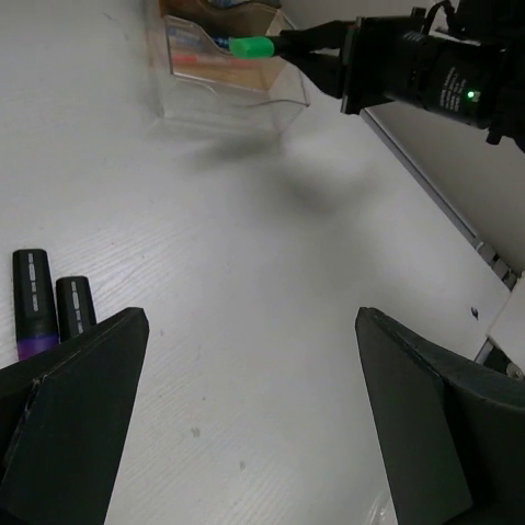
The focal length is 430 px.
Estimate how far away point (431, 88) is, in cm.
33.1
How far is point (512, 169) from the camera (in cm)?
59.5
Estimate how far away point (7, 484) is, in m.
0.070
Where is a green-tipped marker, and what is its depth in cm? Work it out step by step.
Position in the image: (255, 46)
Endpoints: (230, 49), (274, 46)
Size in the image = sqrt((274 - 230)^2 + (49 - 46)^2) = 44 px
Actual size: about 4.0 cm
Distance = focal length * actual size / size in the image = 430 * 4.0 / 44 = 39.1 cm
